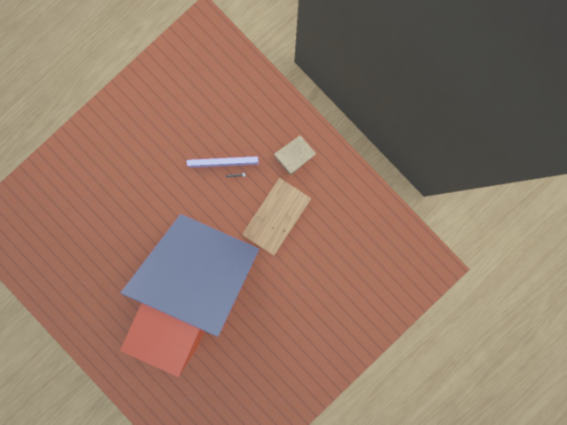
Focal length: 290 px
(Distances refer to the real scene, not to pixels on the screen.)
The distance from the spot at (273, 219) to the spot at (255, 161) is 119mm.
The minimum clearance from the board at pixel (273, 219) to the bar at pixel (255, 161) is 52mm.
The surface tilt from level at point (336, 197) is 0°.
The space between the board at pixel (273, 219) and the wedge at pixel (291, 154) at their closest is 17mm.
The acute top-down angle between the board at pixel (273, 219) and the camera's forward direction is 32°.
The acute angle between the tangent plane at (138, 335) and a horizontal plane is 0°.
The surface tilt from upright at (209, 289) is 53°.
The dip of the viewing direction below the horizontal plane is 89°.
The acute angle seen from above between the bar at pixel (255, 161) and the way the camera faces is 86°.
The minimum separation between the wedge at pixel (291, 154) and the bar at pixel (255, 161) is 34mm.
